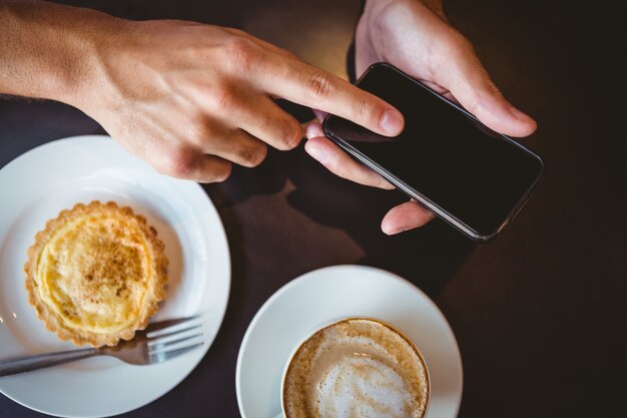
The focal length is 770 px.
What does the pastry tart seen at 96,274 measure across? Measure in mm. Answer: 104
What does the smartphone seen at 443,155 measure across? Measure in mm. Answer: 66
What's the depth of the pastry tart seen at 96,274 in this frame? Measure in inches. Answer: 21.5
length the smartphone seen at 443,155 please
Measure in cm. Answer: 13.4
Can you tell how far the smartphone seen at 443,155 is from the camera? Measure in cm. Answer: 50.7
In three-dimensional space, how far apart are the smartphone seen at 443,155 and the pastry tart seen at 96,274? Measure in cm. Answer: 25.5
